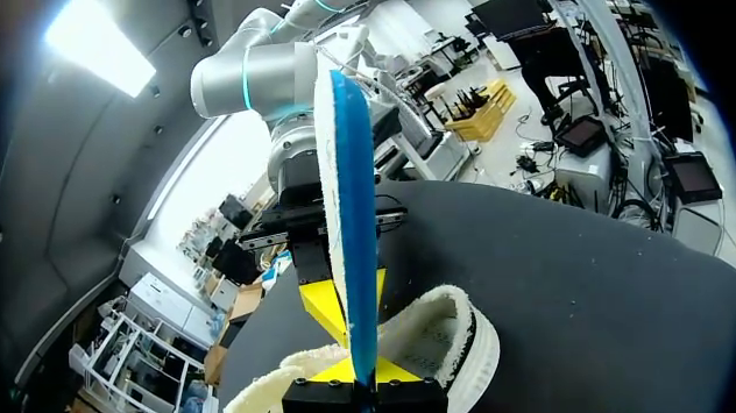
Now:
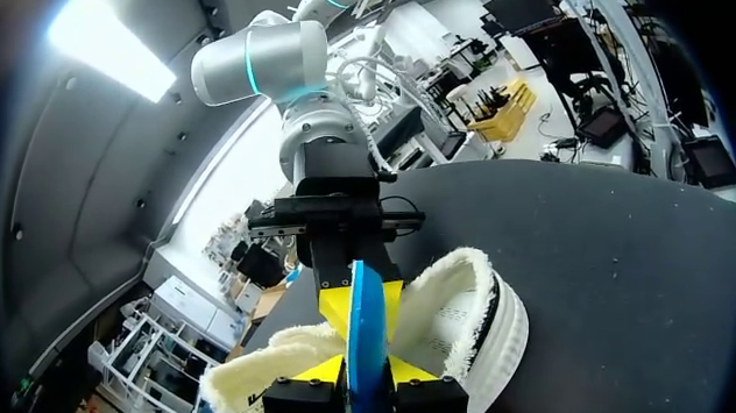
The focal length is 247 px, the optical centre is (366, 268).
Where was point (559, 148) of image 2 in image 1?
[536, 151]
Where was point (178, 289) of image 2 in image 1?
[154, 286]
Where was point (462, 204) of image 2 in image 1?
[442, 226]
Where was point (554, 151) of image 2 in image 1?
[531, 154]
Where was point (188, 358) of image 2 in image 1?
[165, 357]
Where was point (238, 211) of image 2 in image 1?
[212, 205]
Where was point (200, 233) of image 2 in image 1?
[175, 228]
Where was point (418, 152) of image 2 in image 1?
[394, 150]
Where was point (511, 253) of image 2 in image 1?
[486, 281]
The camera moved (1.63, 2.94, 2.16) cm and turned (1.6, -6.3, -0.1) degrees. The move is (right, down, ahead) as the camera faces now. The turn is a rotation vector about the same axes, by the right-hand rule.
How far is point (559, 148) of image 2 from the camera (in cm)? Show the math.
Match in image 1: (536, 151)
Lens distortion: too large to triangulate
Estimated depth ≈ 109.9 cm
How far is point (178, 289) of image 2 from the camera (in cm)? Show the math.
Match in image 1: (154, 286)
Lens distortion: too large to triangulate
Estimated depth ≈ 338.1 cm
